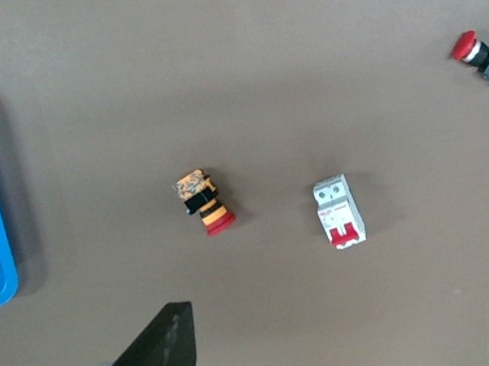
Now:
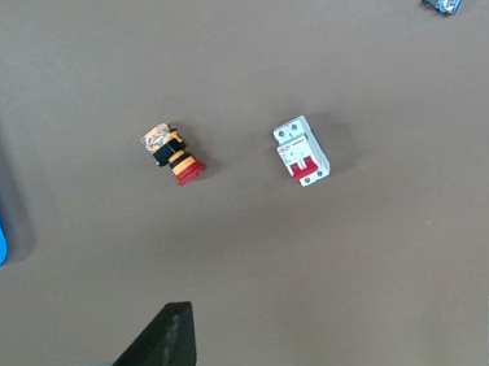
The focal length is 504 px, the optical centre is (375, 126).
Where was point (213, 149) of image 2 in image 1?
[245, 199]
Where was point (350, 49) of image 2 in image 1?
[399, 112]
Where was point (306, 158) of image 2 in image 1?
[347, 225]
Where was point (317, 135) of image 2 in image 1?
[355, 196]
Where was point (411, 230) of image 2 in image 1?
[439, 297]
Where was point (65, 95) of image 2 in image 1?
[96, 129]
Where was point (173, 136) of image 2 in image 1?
[206, 184]
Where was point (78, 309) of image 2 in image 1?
[84, 348]
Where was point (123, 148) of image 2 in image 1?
[152, 189]
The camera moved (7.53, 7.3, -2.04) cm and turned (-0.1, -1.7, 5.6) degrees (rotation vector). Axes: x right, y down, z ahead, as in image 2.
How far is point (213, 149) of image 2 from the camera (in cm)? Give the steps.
Same point in image 1: (245, 199)
Lens distortion: small
Corrected for the turn = (245, 199) rotated by (0.1, 1.7, -5.6) degrees = (268, 209)
Parallax in y = 209 - 149 = 60 px
Pixels from centre = 209 - 126 = 83 px
Depth = (focal length * move down - pixels from centre * move ahead) / parallax = (504 * 7.3 - 83 * (-2.04)) / 60 = (3679.2 - (-169.32)) / 60 = 3848.52 / 60 = 64.1 cm
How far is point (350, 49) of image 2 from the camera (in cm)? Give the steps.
Same point in image 1: (399, 112)
Lens distortion: small
Corrected for the turn = (399, 112) rotated by (0.1, 1.7, -5.6) degrees = (412, 108)
Parallax in x = 412 - 350 = 62 px
Pixels from centre = 412 - 375 = 37 px
Depth = (focal length * move right - pixels from centre * move ahead) / parallax = (504 * 7.53 - 37 * (-2.04)) / 62 = (3795.12 - (-75.48)) / 62 = 3870.6 / 62 = 62.4 cm
